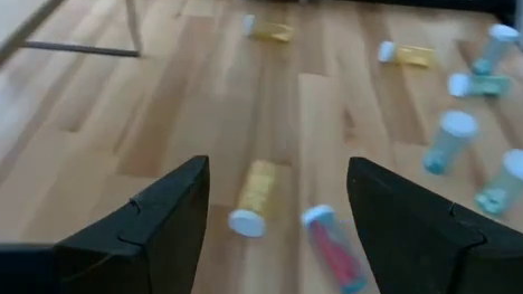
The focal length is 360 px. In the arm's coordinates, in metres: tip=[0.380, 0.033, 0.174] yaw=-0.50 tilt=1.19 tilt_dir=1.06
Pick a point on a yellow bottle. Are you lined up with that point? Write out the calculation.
Yellow bottle: at (246, 219)
Spot straight below the gripper: below the image
Offset right in the image ≈ -0.010 m
Offset up in the image ≈ 0.083 m
Image right, in the arm's axes = (cos(yaw), sin(yaw)) = (cos(-0.50), sin(-0.50)) = (0.878, -0.479)
Image up, in the arm's axes = (-sin(yaw), cos(yaw)) = (0.479, 0.878)
Move = offset right × image right + offset up × image up = -0.010 × (0.878, -0.479) + 0.083 × (0.479, 0.878) = (0.031, 0.078) m
New position = tip + move = (0.380, 0.033) + (0.031, 0.078) = (0.411, 0.111) m
Distance to move = √(0.031² + 0.078²) = 0.084 m
Lined up (within 0.02 m)? 0.084 ≥ 0.02, so no
